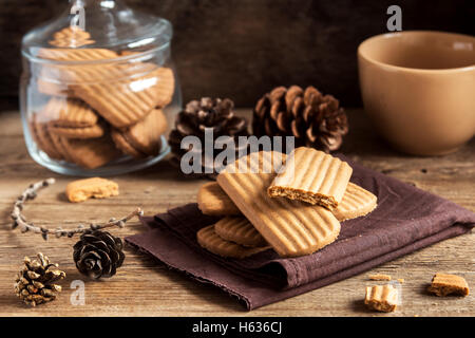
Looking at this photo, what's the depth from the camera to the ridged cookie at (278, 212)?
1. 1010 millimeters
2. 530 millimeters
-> 2
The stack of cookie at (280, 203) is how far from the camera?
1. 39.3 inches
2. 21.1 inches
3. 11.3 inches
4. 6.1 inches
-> 2
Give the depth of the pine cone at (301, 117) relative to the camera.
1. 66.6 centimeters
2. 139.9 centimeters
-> 1
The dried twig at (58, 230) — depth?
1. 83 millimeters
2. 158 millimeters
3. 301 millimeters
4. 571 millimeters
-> 4
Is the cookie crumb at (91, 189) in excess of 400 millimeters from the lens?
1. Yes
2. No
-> 1
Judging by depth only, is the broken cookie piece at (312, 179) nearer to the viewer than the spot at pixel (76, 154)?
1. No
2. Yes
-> 2
